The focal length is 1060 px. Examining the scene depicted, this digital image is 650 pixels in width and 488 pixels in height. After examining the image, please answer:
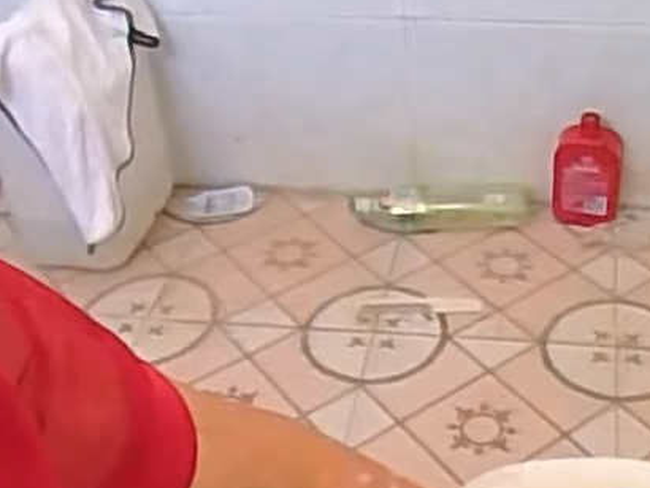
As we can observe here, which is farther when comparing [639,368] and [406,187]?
[406,187]

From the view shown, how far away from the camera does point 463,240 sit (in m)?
1.42

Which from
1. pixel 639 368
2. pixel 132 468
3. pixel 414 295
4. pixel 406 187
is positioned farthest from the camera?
pixel 406 187

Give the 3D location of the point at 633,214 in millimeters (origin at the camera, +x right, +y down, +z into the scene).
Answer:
(421, -40, 1416)

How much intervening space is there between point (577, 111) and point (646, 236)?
7.50 inches

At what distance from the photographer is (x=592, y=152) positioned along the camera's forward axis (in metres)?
1.37

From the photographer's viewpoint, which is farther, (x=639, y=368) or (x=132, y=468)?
(x=639, y=368)

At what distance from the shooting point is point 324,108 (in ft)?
4.84

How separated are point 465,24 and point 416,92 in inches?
4.88

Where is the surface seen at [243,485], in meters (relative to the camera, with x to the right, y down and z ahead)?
(-0.026, 0.079, 0.355)

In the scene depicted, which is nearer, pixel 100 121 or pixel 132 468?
pixel 132 468

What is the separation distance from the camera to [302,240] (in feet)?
4.84

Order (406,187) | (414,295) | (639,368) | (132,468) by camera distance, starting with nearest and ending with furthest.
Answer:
(132,468), (639,368), (414,295), (406,187)

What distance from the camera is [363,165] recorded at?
4.899ft

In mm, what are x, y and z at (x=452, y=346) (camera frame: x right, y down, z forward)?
(154, 123, 1270)

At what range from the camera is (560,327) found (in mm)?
1271

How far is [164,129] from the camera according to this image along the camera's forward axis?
1515 millimetres

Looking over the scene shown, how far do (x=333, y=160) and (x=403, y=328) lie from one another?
1.013 feet

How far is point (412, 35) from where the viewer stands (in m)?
1.39

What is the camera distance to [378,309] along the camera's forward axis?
132.9 cm

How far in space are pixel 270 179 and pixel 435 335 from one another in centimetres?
38.2

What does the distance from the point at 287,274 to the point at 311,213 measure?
0.12 meters

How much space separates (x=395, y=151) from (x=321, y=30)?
19.5 cm
